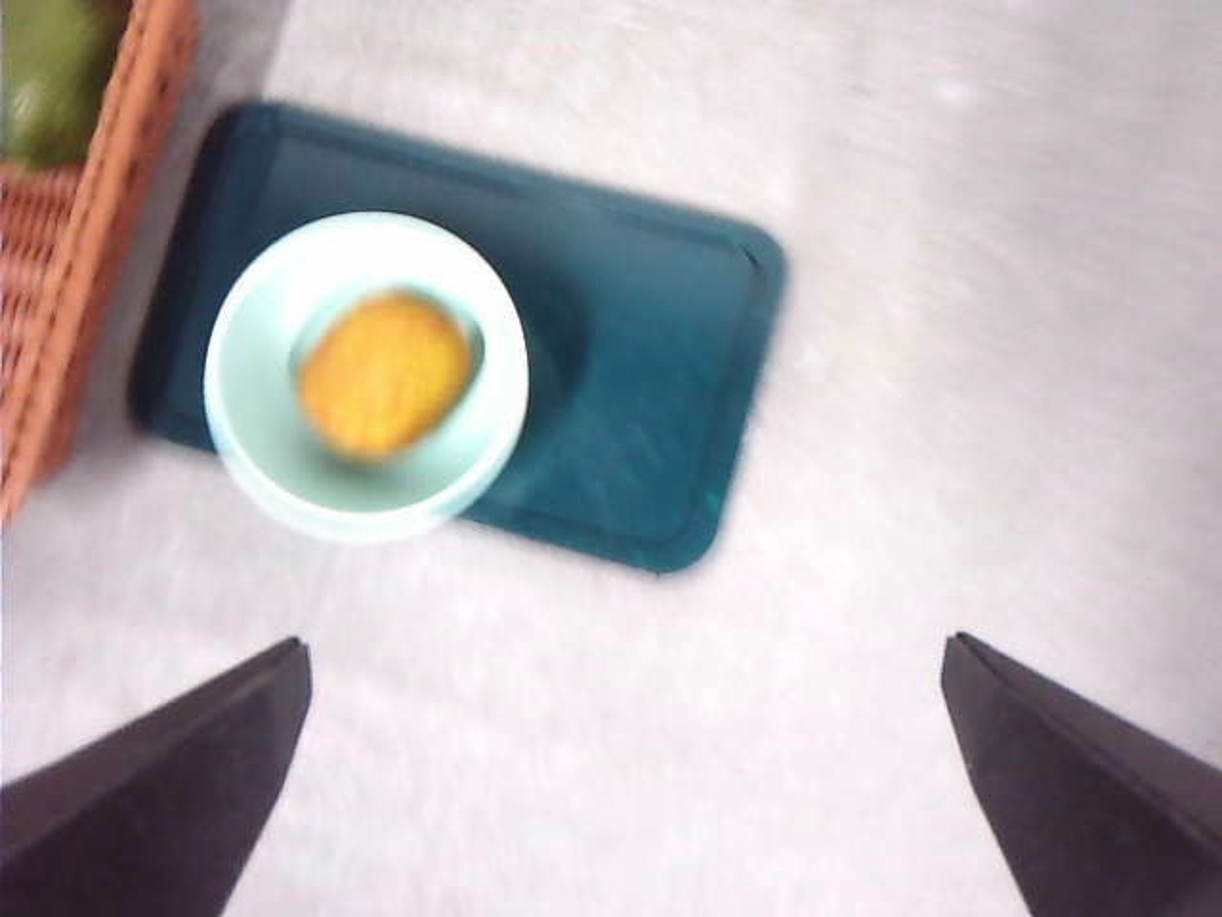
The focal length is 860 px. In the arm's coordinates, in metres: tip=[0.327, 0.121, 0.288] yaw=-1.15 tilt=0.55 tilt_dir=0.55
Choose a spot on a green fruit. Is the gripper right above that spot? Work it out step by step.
Green fruit: at (62, 42)
Where the gripper would land: (667, 623)
Gap right in the picture ≈ -0.235 m
Gap up in the picture ≈ 0.220 m
Picture right, in the arm's axes = (cos(yaw), sin(yaw)) = (cos(-1.15), sin(-1.15)) = (0.408, -0.913)
Picture up, in the arm's axes = (-sin(yaw), cos(yaw)) = (0.913, 0.408)
Move = gap right * picture right + gap up * picture up = -0.235 * (0.408, -0.913) + 0.220 * (0.913, 0.408) = (0.105, 0.304) m
Goal = tip + move = (0.327, 0.121) + (0.105, 0.304) = (0.432, 0.425) m
Length of the move = sqrt(0.105^2 + 0.304^2) = 0.322 m
Lined up (within 0.02 m)? 0.322 >= 0.02, so no
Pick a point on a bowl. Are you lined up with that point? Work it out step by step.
Bowl: at (316, 272)
Where the gripper would land: (667, 623)
Gap right in the picture ≈ -0.138 m
Gap up in the picture ≈ 0.136 m
Picture right, in the arm's axes = (cos(yaw), sin(yaw)) = (cos(-1.15), sin(-1.15)) = (0.408, -0.913)
Picture up, in the arm's axes = (-sin(yaw), cos(yaw)) = (0.913, 0.408)
Move = gap right * picture right + gap up * picture up = -0.138 * (0.408, -0.913) + 0.136 * (0.913, 0.408) = (0.068, 0.181) m
Goal = tip + move = (0.327, 0.121) + (0.068, 0.181) = (0.395, 0.302) m
Length of the move = sqrt(0.068^2 + 0.181^2) = 0.193 m
Lined up (within 0.02 m)? 0.193 >= 0.02, so no
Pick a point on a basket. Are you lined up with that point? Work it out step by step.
Basket: at (62, 310)
Where the gripper would land: (667, 623)
Gap right in the picture ≈ -0.229 m
Gap up in the picture ≈ 0.116 m
Picture right, in the arm's axes = (cos(yaw), sin(yaw)) = (cos(-1.15), sin(-1.15)) = (0.408, -0.913)
Picture up, in the arm's axes = (-sin(yaw), cos(yaw)) = (0.913, 0.408)
Move = gap right * picture right + gap up * picture up = -0.229 * (0.408, -0.913) + 0.116 * (0.913, 0.408) = (0.012, 0.256) m
Goal = tip + move = (0.327, 0.121) + (0.012, 0.256) = (0.339, 0.377) m
Length of the move = sqrt(0.012^2 + 0.256^2) = 0.256 m
Lined up (within 0.02 m)? 0.256 >= 0.02, so no
